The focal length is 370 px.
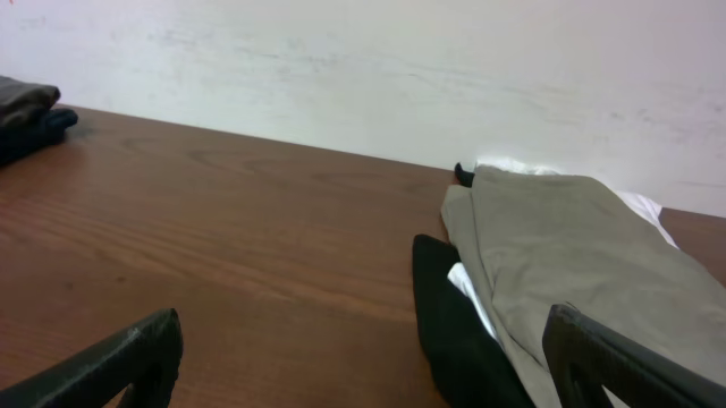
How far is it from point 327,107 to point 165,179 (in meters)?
0.26

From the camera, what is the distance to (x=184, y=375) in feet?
0.84

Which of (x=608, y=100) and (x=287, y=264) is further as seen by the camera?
(x=608, y=100)

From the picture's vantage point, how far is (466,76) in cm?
52.9

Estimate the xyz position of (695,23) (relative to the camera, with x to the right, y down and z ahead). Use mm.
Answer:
(423, -226, 460)

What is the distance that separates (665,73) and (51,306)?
0.73 meters

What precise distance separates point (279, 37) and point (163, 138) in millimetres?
248

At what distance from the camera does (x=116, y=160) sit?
0.52 m

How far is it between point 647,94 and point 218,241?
23.31 inches

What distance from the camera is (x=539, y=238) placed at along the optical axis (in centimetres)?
39.2

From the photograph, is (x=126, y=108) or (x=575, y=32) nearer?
(x=575, y=32)

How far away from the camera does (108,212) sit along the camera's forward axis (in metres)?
0.41

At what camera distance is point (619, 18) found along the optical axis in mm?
469

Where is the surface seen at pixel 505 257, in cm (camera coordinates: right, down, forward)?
(14.4, 5.5, 36.3)

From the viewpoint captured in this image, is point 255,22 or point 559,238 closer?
point 559,238

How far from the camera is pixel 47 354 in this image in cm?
25.9

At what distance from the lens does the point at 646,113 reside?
0.52m

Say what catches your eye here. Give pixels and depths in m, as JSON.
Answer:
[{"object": "black cloth", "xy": [455, 329], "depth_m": 0.312}, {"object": "white wall", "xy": [374, 68], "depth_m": 0.546}]
